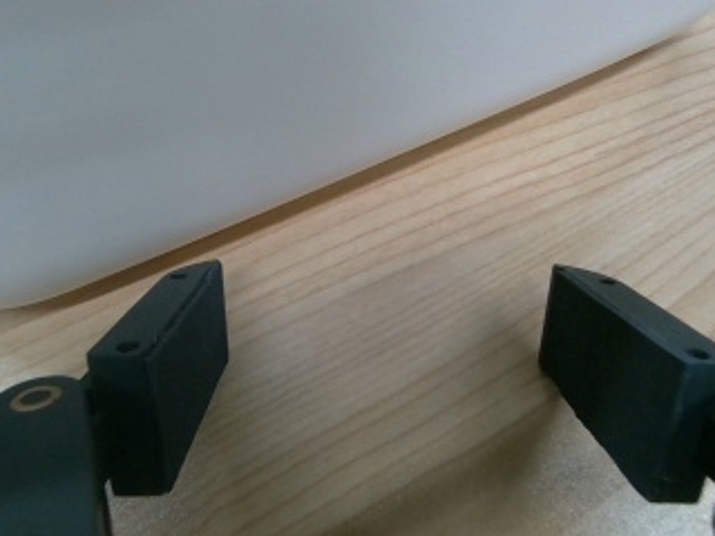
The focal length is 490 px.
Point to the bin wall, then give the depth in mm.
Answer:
[199, 110], 80 mm

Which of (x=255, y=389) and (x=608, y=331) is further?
(x=255, y=389)

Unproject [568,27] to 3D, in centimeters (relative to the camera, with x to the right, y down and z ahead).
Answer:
(5.0, -5.7, 11.6)

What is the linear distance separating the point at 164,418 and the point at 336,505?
0.142ft

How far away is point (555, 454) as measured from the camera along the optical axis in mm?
99

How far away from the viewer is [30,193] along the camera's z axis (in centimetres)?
7.6

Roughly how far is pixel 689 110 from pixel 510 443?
118mm

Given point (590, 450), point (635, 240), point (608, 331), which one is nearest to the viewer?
point (608, 331)

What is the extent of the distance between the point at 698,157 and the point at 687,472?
0.108 meters

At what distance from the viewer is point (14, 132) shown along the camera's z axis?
0.219 feet

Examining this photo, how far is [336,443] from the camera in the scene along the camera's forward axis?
98mm

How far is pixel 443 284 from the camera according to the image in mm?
116

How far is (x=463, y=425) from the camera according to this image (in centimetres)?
10.1

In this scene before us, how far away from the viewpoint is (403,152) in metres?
0.122

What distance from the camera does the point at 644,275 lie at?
0.120 meters

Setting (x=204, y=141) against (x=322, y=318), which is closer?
(x=204, y=141)

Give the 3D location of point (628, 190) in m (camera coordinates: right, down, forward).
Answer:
(0.073, -0.021, 0.132)
